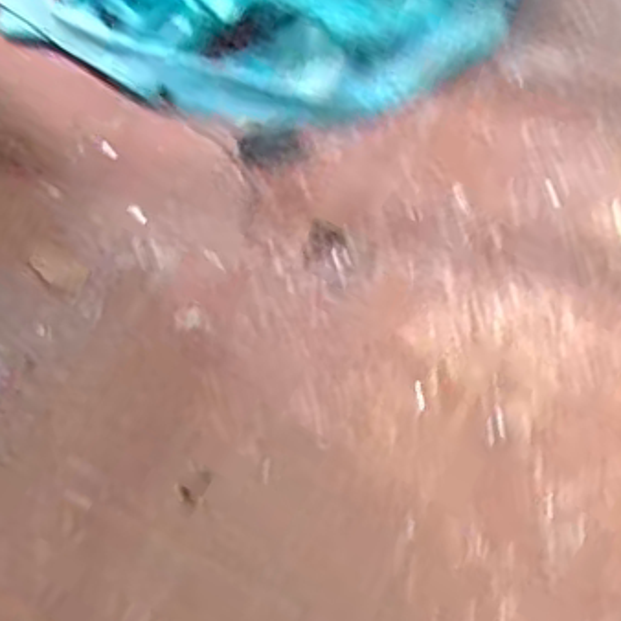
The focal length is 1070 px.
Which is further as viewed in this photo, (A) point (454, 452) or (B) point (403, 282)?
(B) point (403, 282)

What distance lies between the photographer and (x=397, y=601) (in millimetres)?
1100

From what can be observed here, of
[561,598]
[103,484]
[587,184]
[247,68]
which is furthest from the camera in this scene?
[247,68]

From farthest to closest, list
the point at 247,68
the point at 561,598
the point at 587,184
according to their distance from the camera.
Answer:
the point at 247,68
the point at 587,184
the point at 561,598

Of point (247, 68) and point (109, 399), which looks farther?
point (247, 68)

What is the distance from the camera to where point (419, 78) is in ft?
4.760

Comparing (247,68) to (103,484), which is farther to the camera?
(247,68)

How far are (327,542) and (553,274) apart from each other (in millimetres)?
419

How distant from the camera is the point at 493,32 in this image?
1470 millimetres

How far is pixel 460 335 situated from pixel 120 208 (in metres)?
0.482

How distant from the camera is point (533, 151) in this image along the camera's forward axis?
1363 mm

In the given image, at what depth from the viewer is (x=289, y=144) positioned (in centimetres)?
141.8

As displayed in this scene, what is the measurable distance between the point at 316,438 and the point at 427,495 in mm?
135

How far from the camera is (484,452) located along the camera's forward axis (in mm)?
1172

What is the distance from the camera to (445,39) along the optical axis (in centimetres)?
147.4

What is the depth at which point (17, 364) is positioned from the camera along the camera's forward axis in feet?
4.200

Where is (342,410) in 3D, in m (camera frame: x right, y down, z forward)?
(0.036, 0.111, 1.213)

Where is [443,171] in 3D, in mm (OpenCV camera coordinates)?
(171, -178, 1362)

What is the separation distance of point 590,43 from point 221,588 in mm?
866

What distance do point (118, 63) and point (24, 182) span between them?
0.238m

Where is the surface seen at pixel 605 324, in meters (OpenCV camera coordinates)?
(0.340, 0.016, 1.232)

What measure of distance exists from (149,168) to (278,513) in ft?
1.732

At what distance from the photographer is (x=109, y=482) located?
1194 millimetres
